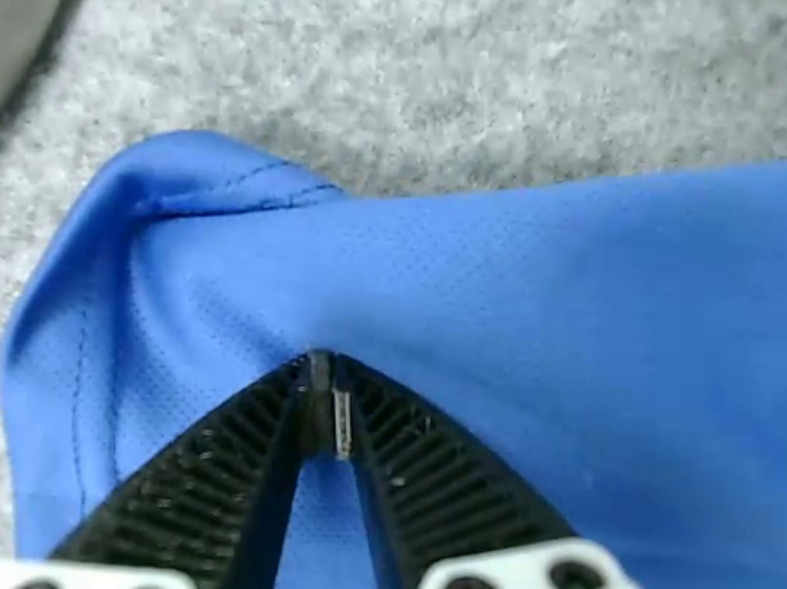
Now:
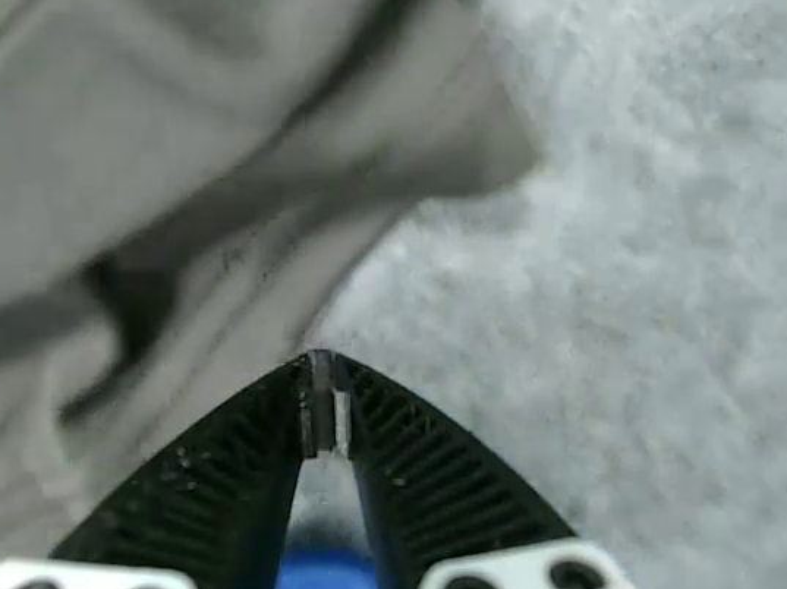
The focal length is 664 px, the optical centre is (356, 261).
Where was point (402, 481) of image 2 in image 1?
on the gripper
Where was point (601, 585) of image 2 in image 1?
on the gripper
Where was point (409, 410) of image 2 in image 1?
on the gripper
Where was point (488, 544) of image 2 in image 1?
on the gripper
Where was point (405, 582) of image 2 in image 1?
on the gripper
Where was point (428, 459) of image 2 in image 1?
on the gripper
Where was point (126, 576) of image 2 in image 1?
on the gripper
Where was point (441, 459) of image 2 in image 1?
on the gripper
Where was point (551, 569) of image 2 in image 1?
on the gripper
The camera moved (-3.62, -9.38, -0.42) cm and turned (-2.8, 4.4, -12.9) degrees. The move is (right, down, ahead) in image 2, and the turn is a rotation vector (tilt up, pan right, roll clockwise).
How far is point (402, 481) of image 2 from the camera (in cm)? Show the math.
In image 1: it moves with the camera, so can't triangulate
Depth ≈ 9.2 cm
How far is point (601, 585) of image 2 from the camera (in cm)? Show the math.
In image 1: it moves with the camera, so can't triangulate
Depth ≈ 7.3 cm
